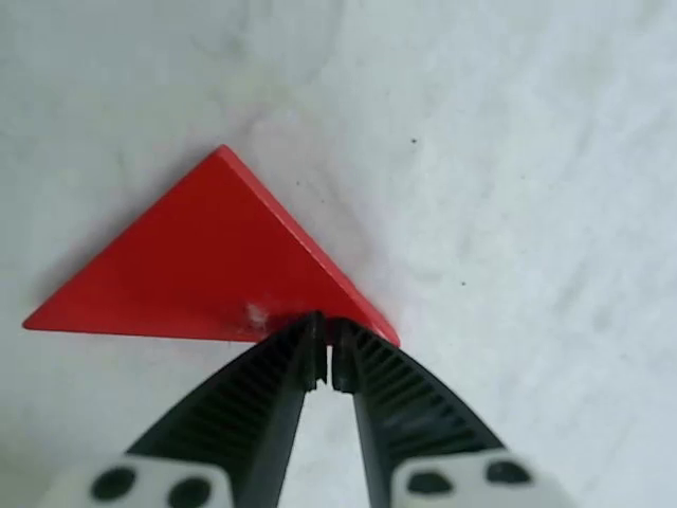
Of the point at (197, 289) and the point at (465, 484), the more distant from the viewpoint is the point at (197, 289).
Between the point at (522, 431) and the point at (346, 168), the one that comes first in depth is the point at (346, 168).
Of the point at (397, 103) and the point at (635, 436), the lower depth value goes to the point at (397, 103).
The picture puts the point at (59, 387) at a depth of 5.3 inches.
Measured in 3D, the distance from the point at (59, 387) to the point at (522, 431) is 5.3 inches.
